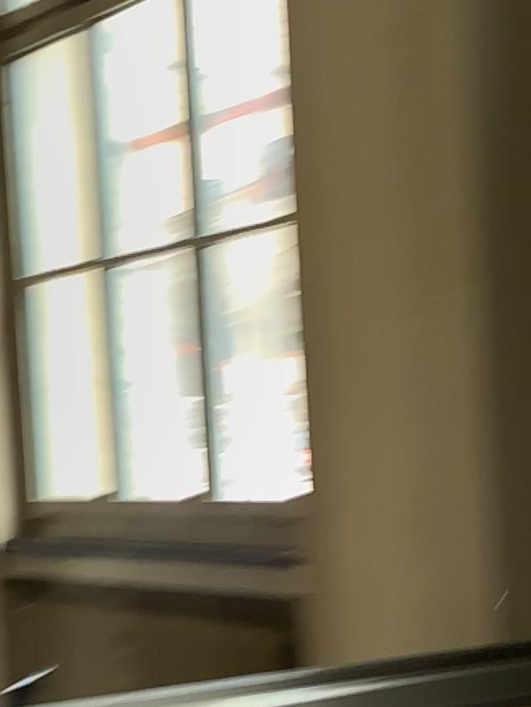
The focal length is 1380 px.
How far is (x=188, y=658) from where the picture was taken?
15.1 feet

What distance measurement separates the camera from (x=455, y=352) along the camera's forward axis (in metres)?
2.57

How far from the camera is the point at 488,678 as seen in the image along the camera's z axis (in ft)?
5.64

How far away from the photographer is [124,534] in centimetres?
492

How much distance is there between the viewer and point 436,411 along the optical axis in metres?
2.62

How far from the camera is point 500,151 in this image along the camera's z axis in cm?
255

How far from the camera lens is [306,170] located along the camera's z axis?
3006 mm

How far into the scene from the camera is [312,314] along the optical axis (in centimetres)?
301

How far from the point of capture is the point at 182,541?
4.66 metres
